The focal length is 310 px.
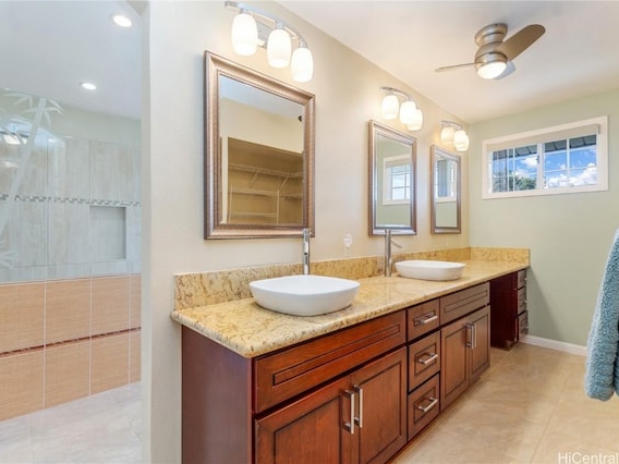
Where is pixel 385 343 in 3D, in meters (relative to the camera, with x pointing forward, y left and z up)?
(1.36, -0.33, -0.49)

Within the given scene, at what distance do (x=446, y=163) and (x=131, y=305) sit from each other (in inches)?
123

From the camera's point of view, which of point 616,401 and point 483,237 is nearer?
point 616,401

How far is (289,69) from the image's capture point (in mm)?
1659

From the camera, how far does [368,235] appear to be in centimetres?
218

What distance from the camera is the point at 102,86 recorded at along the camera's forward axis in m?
2.20

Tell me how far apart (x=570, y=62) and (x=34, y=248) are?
4043mm

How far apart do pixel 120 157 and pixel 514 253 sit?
3874 millimetres

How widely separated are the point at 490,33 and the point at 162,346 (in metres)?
2.39

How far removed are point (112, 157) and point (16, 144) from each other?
601 mm

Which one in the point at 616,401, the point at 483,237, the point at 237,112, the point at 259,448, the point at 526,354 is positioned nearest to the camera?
the point at 259,448

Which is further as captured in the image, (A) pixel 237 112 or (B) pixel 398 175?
(B) pixel 398 175

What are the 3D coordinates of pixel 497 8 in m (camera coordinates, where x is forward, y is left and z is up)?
(1.69, -1.00, 1.20)

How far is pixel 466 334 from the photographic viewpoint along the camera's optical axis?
6.52 ft

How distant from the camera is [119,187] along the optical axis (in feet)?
8.47

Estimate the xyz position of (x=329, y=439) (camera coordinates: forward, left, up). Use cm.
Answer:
(110, -7, -74)

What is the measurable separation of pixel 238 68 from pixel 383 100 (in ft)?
3.94

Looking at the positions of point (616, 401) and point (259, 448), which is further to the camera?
point (616, 401)

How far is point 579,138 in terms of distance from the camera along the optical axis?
2935 mm

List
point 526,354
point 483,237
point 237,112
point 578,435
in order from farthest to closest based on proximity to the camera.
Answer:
1. point 483,237
2. point 526,354
3. point 578,435
4. point 237,112

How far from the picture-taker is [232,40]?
4.44 ft

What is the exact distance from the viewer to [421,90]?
268 centimetres

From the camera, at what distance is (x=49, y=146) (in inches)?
87.1
